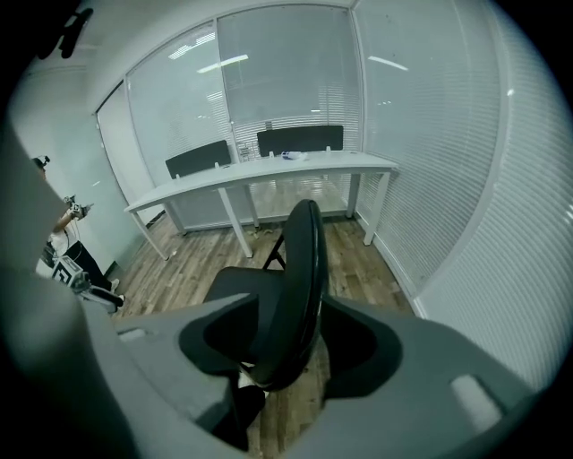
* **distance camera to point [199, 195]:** 143.7 cm
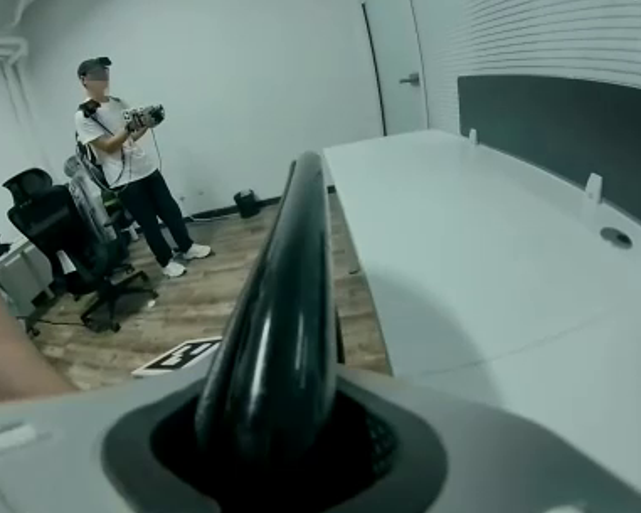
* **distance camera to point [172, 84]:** 189.4 cm
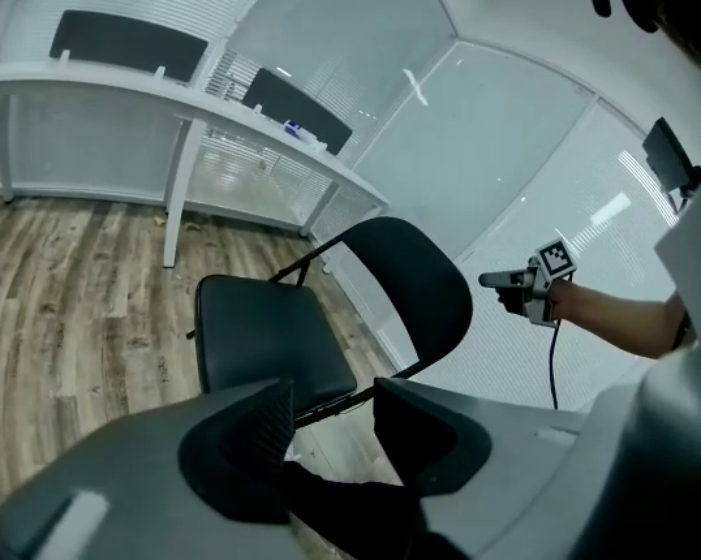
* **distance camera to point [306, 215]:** 178.4 cm
